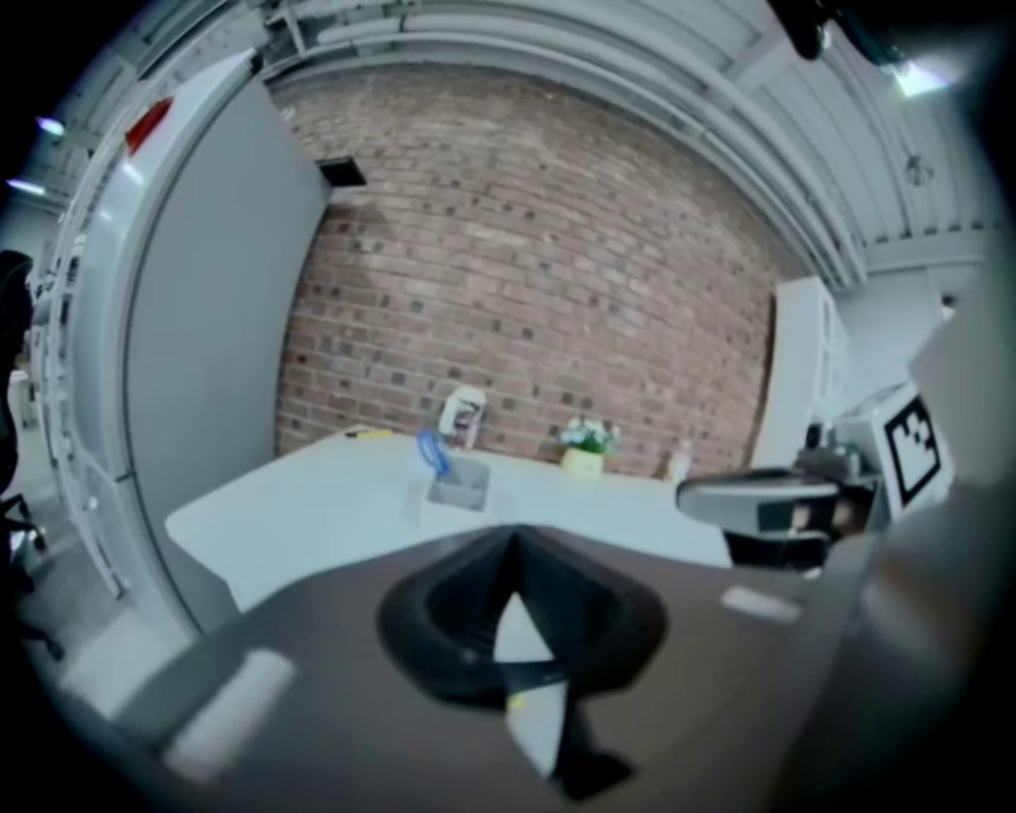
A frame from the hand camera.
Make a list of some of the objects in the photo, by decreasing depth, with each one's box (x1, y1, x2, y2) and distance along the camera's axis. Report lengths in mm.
1. white bottle: [668, 440, 692, 484], 784 mm
2. potted flower plant: [560, 416, 619, 478], 685 mm

